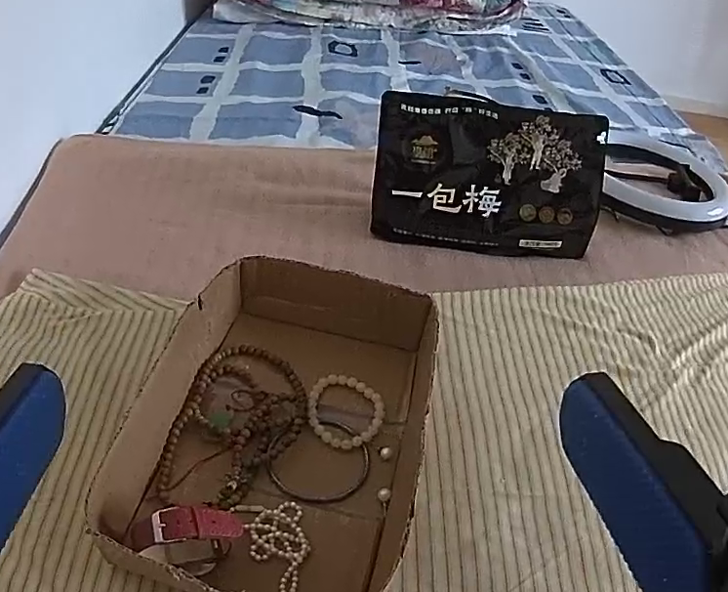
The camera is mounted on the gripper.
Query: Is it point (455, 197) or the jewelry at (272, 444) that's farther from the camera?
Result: point (455, 197)
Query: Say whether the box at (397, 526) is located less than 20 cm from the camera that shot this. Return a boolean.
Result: false
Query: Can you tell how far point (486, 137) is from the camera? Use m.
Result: 0.567 m
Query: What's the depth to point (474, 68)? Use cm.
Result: 107.9 cm
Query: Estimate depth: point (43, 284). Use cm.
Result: 49.7 cm
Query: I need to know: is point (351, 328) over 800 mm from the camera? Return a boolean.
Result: false
